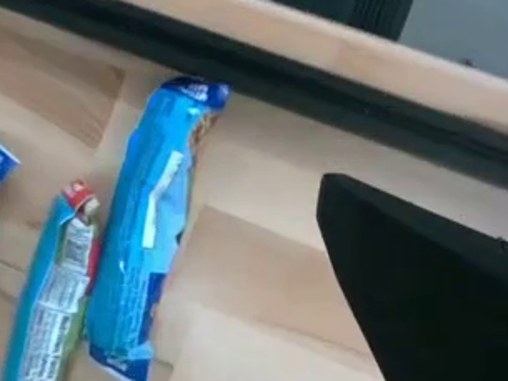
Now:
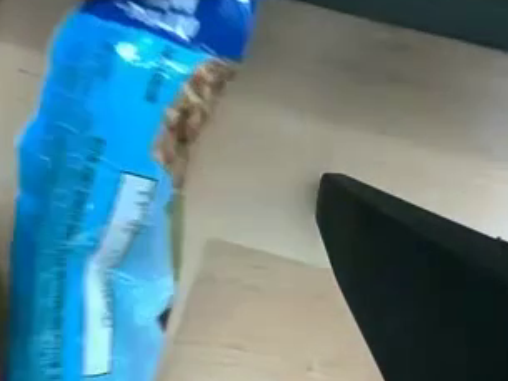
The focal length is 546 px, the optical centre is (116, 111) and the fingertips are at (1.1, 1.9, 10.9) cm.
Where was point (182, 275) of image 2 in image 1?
[189, 217]
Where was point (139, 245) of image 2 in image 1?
[172, 190]
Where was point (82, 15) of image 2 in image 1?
[161, 89]
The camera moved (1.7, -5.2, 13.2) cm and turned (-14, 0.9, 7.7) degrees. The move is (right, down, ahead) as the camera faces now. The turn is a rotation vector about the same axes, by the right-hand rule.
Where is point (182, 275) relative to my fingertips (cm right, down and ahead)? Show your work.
Same point in image 1: (189, 217)
Lens distortion: small
With the camera's turn undone = (189, 217) rotated by (14, -0.9, -7.7) degrees = (184, 73)
Disparity in y = 73 − 275 = -202 px
Pixels from centre = 73 − 111 = -38 px
Depth = (focal length × move down − pixels from centre × move ahead) / disparity = (546 × (-5.2) − (-38) × 13.2) / (-202) = (-2839.2 − (-501.6)) / (-202) = -2337.6 / (-202) = 11.6 cm
Right of the camera = (x − centre x) × depth / focal length = (182 − 116) × 11.6 / 546 = 1.4 cm
Down from the camera = (y − centre y) × depth / focal length = (275 − 111) × 11.6 / 546 = 3.5 cm
From the fingertips = (right, down, depth) − fingertips = (1.4, 3.5, 11.6) − (1.1, 1.9, 10.9) = (0.3, 1.6, 0.7) cm
Between the fingers? maybe
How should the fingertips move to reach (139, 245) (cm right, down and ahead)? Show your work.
Same point in image 1: (172, 190)
Lens distortion: small
With the camera's turn undone = (172, 190) rotated by (14, -0.9, -7.7) degrees = (164, 49)
Disparity in y = 49 − 245 = -196 px
Pixels from centre = 49 − 111 = -62 px
Depth = (focal length × move down − pixels from centre × move ahead) / disparity = (546 × (-5.2) − (-62) × 13.2) / (-196) = (-2839.2 − (-818.4)) / (-196) = -2020.8 / (-196) = 10.3 cm
Right of the camera = (x − centre x) × depth / focal length = (139 − 116) × 10.3 / 546 = 0.4 cm
Down from the camera = (y − centre y) × depth / focal length = (245 − 111) × 10.3 / 546 = 2.5 cm
From the fingertips = (right, down, depth) − fingertips = (0.4, 2.5, 10.3) − (1.1, 1.9, 10.9) = (-0.7, 0.6, -0.6) cm
Between the fingers? yes
